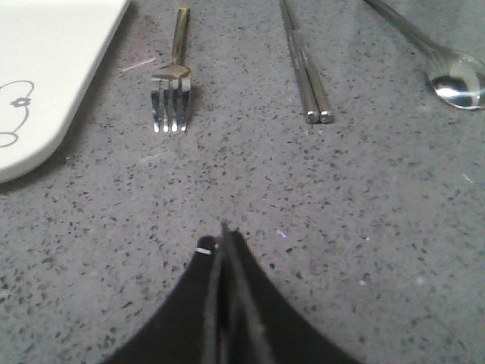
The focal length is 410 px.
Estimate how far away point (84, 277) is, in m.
0.15
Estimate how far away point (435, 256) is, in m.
0.15
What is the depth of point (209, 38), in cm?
31.1
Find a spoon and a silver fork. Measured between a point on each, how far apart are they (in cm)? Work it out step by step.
Spoon: pixel (442, 63), depth ≈ 24.9 cm
Silver fork: pixel (173, 81), depth ≈ 22.6 cm
Difference across the image ≈ 16.0 cm
Depth difference = 24.9 - 22.6 = 2.3 cm
Total distance = √(difference across the image² + depth difference²) = √(16.0² + 2.3²) = 16.2 cm
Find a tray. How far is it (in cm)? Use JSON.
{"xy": [18, 72], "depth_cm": 28.0}
